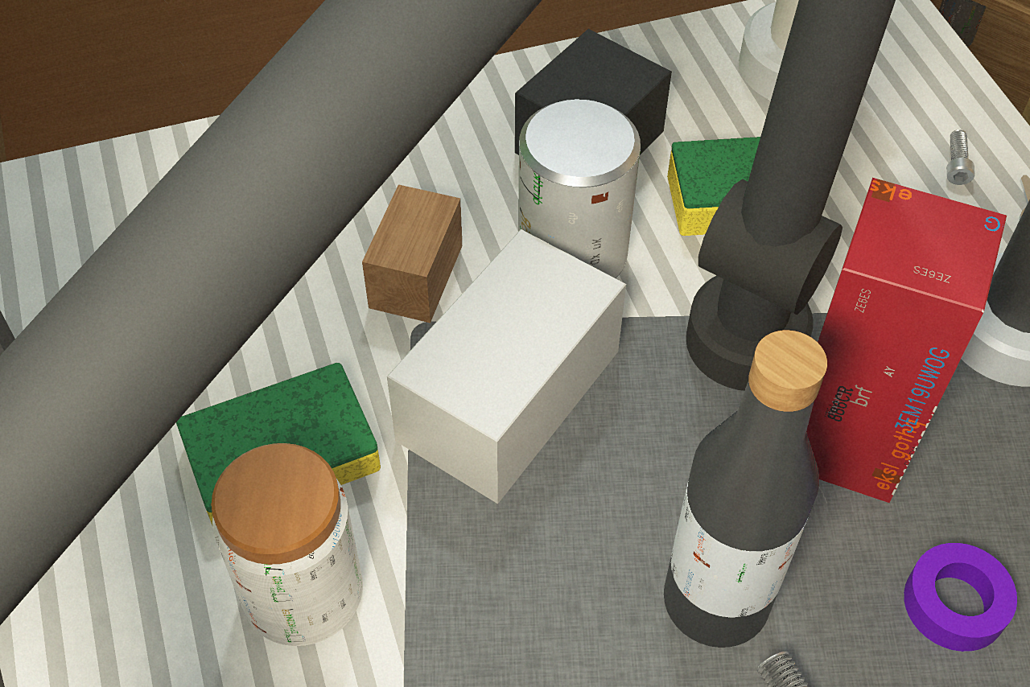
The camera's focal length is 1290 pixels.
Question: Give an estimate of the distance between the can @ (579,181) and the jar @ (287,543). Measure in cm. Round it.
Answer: 28cm

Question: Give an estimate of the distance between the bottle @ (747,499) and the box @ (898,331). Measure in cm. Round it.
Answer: 13cm

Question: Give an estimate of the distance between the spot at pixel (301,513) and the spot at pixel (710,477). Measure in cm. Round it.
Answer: 20cm

